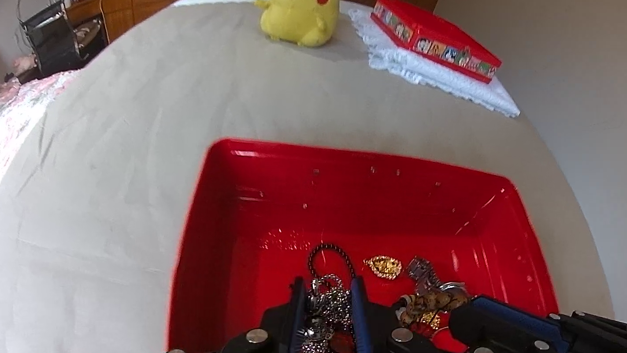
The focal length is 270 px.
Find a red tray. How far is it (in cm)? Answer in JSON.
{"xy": [412, 28], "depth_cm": 38.1}
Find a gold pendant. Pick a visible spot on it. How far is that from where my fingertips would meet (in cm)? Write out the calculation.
Where the fingertips would meet: at (327, 285), depth ≈ 13.1 cm
Gold pendant: at (385, 267), depth ≈ 20.5 cm
Ahead = object depth - fingertip depth = 20.5 - 13.1 = 7.4 cm
Right of the fingertips ≈ 4.5 cm
Down from the fingertips ≈ 0.7 cm
Distance = √(ahead² + right² + down²) = √(7.4² + 4.5² + 0.7²) = 8.7 cm
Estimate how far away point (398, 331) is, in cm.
7.9
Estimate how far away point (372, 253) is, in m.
0.212
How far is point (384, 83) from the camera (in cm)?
37.3
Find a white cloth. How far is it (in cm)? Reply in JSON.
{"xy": [388, 56], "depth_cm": 39.9}
